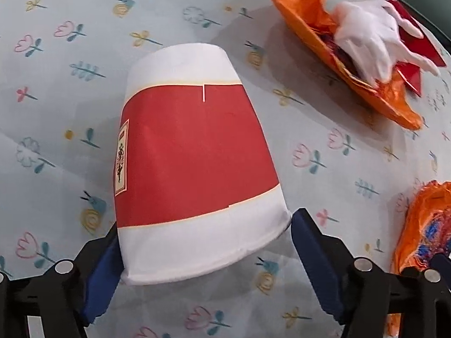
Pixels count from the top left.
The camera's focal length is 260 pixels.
The red packet is fixed. To meet it, should the paper cup go farther from the camera or closer to the camera? Reply with one of those two words. -> Farther.
The paper cup: which way does the crumpled orange wrapper have to move to get there, right or left? -> Left.
Where is the paper cup relative to the white glove in the image, left or right? -> Left.
